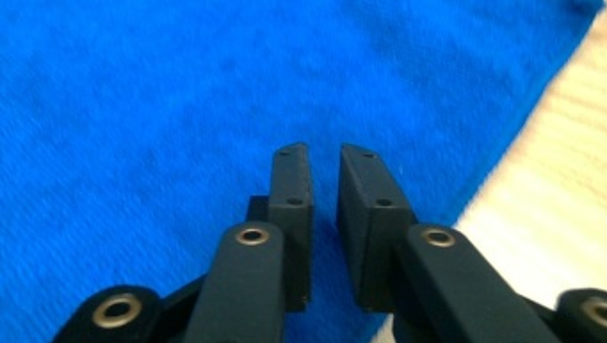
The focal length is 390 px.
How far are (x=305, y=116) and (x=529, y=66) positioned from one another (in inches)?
3.58

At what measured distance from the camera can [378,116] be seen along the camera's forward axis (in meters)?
0.150

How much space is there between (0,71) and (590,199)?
240 mm

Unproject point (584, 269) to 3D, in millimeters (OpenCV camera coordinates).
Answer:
(86, 30, 120)

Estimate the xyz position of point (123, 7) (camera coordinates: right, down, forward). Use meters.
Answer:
(-0.088, -0.080, 0.184)

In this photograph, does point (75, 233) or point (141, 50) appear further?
point (141, 50)

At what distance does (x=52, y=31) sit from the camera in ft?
0.585

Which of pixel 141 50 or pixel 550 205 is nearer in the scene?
pixel 550 205

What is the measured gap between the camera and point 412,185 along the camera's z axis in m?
0.133

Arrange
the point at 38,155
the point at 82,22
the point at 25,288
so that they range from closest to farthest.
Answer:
the point at 25,288
the point at 38,155
the point at 82,22

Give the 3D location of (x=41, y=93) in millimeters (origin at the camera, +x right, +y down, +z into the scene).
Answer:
(-113, -34, 161)

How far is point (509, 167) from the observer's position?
5.41 inches

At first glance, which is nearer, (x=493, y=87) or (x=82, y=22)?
(x=493, y=87)

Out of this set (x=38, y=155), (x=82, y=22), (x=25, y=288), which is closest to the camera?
(x=25, y=288)

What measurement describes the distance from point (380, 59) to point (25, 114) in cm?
15.0

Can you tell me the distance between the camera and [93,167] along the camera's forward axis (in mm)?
144

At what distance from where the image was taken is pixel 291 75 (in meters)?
0.162

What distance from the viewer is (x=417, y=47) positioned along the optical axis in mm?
161

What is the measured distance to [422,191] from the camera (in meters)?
0.133

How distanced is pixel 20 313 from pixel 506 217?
0.158m

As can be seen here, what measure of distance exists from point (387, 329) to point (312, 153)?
0.199 ft

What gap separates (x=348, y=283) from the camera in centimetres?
10.6

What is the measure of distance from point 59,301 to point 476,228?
0.445 feet
